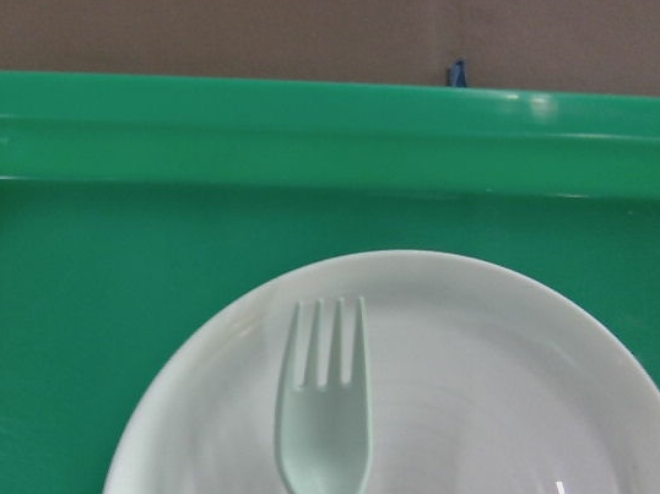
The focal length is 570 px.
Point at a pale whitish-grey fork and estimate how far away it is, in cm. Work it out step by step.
Position in the image: (322, 414)
Endpoints: (274, 435), (372, 435)
Size in the image = 372 - 274 = 98 px
True size ≈ 2.7 cm
Distance = focal length × true size / size in the image = 570 × 2.7 / 98 = 15.7 cm
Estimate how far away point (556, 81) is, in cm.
20.2
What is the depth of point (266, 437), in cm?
18.1
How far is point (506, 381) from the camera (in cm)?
18.8
